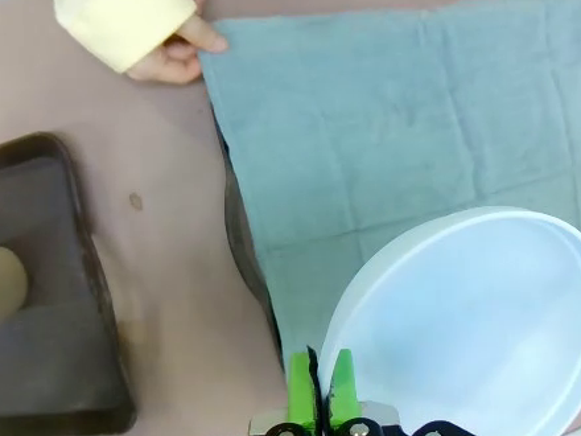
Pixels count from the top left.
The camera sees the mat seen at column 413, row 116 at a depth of 0.41 m.
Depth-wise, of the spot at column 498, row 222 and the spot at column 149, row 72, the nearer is the spot at column 498, row 222.
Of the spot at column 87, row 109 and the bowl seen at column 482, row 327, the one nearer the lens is the bowl seen at column 482, row 327.
